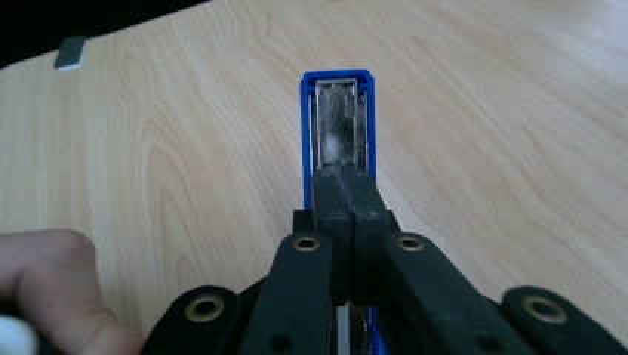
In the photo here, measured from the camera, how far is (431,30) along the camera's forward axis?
0.271 m

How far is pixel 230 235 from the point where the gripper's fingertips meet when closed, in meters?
0.092

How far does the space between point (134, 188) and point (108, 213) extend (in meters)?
0.021

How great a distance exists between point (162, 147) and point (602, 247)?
263 millimetres

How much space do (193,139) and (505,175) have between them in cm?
20.2

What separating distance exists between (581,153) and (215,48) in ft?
0.925

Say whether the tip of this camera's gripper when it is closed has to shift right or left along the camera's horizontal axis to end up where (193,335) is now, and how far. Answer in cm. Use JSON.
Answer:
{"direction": "left", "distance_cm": 2.8}

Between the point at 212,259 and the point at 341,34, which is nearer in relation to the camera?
the point at 212,259

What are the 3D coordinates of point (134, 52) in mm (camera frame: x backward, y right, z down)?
(-290, -163, -113)

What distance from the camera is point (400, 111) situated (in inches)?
8.76

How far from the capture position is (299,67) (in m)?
0.258

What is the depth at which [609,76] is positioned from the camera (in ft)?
0.737

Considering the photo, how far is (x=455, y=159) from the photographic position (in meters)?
0.197

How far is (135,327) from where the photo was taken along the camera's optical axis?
15.9cm

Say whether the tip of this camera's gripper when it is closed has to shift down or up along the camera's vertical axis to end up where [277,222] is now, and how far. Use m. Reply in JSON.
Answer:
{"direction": "down", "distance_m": 0.019}

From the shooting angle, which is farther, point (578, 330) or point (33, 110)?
point (33, 110)

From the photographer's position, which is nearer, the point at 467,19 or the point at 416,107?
the point at 416,107

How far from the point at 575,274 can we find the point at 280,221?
15.0cm

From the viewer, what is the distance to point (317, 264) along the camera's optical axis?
6.3 cm

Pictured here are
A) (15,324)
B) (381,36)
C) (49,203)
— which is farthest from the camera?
(381,36)

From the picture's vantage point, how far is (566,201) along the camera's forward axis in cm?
17.5

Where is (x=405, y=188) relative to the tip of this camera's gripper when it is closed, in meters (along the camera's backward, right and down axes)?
(-0.076, 0.045, 0.000)

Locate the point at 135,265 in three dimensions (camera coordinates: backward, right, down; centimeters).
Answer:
(-17.6, -9.8, 4.9)

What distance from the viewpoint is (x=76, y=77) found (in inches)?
10.92

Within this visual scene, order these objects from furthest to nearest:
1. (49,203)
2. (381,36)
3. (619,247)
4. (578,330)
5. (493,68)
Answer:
1. (381,36)
2. (493,68)
3. (49,203)
4. (619,247)
5. (578,330)

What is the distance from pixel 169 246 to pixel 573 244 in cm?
21.4

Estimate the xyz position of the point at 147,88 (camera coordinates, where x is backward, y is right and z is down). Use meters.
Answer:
(-0.261, -0.135, -0.073)
